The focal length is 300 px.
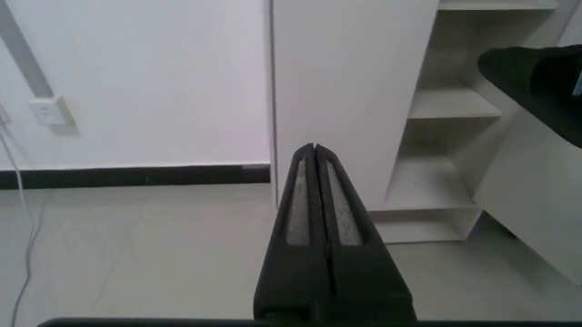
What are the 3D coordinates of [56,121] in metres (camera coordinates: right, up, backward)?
(-0.484, 0.097, -0.610)

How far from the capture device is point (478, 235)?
25.79 inches

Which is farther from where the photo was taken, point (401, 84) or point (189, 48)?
point (189, 48)

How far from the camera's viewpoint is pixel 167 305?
526 mm

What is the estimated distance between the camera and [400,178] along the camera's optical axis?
618mm

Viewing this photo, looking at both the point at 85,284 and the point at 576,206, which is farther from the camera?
the point at 85,284

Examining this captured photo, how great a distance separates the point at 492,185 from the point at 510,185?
0.034 meters

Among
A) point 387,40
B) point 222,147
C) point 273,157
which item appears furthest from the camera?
point 222,147

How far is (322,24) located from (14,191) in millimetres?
836

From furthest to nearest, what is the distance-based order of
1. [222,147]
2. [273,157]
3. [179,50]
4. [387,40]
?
[222,147]
[179,50]
[273,157]
[387,40]

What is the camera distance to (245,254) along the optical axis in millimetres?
601

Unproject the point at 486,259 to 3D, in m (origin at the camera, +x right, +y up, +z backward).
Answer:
(0.416, -0.193, -0.614)

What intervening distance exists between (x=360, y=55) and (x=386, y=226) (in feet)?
1.332

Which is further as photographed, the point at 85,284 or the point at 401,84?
the point at 85,284

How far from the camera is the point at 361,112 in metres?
0.422

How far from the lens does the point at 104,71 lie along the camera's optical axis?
1.889 feet

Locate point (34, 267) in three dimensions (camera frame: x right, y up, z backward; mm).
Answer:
(-505, -197, -579)

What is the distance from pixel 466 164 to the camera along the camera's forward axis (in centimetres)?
59.3

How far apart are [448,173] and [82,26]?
0.772 meters

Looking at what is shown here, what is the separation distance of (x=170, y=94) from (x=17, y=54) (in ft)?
0.889

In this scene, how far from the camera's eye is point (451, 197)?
1.908 feet

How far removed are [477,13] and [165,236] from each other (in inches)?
29.64

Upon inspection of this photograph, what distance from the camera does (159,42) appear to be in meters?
0.553
